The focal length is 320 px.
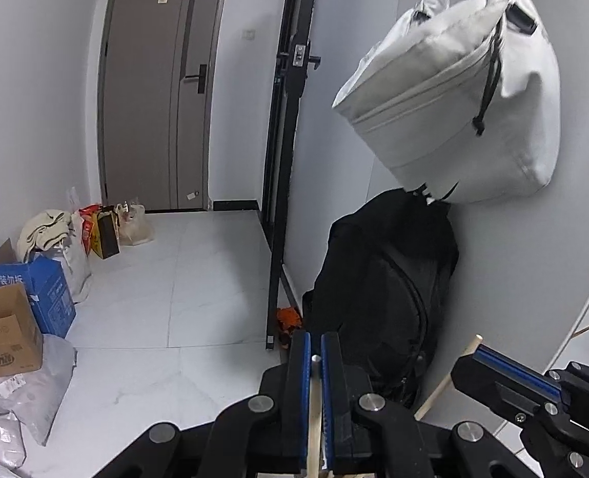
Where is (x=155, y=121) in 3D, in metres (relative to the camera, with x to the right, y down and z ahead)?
(-0.983, -0.842, 1.979)

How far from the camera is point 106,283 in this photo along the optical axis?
4.449ft

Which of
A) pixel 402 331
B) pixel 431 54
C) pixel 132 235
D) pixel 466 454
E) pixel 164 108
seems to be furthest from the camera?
pixel 164 108

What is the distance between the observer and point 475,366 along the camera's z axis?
0.110 meters

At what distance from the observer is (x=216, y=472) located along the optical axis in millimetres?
52

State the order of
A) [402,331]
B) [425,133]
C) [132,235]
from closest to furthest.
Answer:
[425,133]
[402,331]
[132,235]

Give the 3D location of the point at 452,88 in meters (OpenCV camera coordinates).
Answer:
(0.119, -0.119, 0.202)

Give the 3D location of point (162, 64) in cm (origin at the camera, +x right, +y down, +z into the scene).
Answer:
(-91.5, -121.8, 180.8)

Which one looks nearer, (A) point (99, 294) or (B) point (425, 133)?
(B) point (425, 133)

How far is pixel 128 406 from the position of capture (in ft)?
2.612

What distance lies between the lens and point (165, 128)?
2021mm

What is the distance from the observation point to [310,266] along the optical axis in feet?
3.792

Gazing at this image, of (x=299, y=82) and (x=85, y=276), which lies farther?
(x=85, y=276)

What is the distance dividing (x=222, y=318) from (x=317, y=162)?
28.59 inches

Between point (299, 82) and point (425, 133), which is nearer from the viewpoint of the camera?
point (425, 133)

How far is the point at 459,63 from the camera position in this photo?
7.19 inches

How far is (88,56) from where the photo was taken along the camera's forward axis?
1.553 meters

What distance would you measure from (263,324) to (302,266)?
0.928ft

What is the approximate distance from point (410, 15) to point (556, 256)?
335 millimetres

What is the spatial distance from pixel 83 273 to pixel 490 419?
5.223 ft

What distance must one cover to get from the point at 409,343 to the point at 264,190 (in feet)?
6.289

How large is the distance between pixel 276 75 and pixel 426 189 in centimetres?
179.9

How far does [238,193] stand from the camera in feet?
7.767
